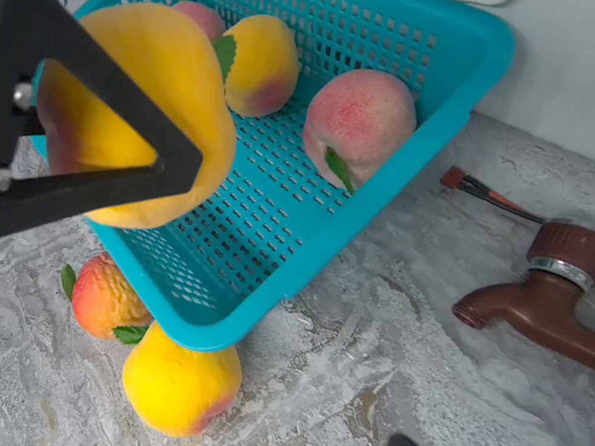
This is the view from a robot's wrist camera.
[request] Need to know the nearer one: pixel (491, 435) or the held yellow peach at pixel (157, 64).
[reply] the held yellow peach at pixel (157, 64)
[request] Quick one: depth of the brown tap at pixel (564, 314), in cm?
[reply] 29 cm
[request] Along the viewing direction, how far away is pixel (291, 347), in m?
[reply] 0.32 m
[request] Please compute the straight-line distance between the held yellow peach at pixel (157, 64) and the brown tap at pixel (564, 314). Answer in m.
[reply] 0.27 m
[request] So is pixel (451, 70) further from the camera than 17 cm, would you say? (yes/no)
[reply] yes
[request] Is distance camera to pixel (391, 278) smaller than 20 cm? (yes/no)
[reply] no
